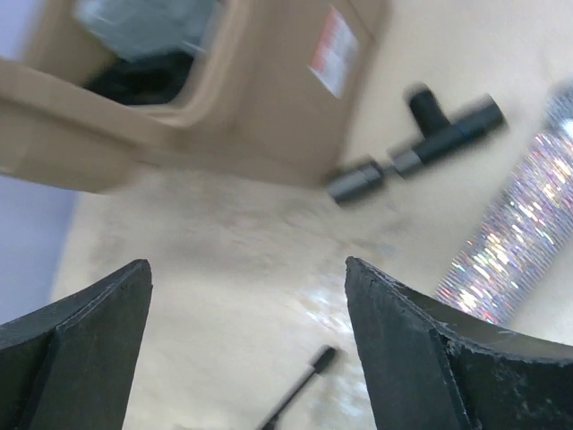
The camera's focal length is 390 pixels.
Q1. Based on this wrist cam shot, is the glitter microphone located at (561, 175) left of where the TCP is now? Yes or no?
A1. no

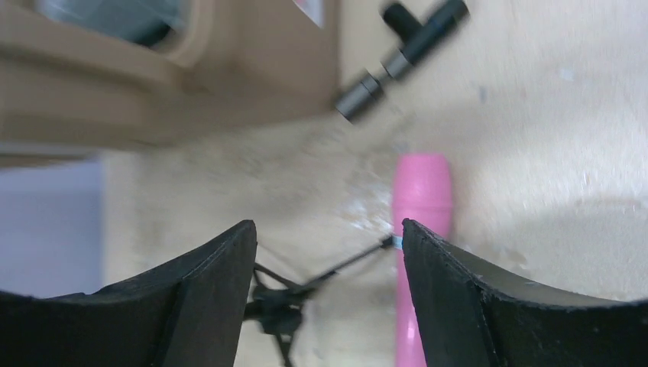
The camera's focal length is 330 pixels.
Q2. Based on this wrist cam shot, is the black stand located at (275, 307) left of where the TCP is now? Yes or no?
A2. yes

